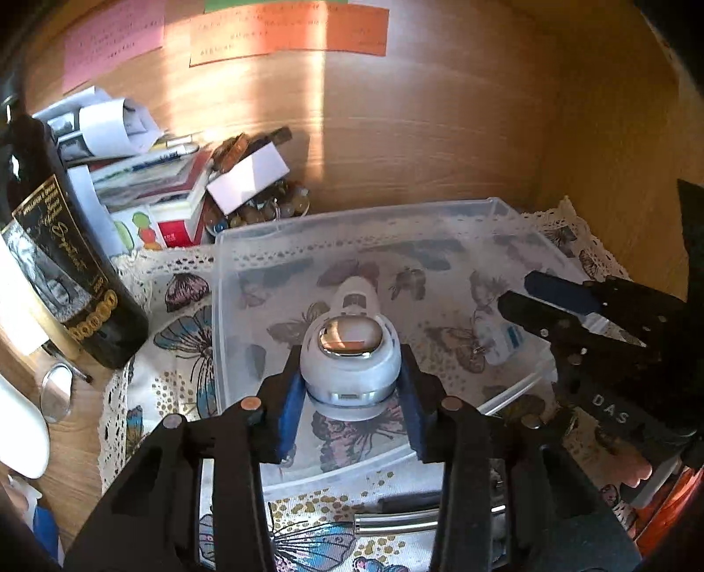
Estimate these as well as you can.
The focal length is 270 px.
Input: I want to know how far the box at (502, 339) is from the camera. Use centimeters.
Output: Approx. 20.1 centimeters
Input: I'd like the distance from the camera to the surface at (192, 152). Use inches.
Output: Approx. 6.3 inches
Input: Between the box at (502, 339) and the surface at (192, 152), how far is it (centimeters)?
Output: Approx. 28.9 centimeters
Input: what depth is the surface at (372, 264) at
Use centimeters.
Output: Approx. 25.7 centimeters
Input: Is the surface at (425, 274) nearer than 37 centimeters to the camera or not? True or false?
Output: True
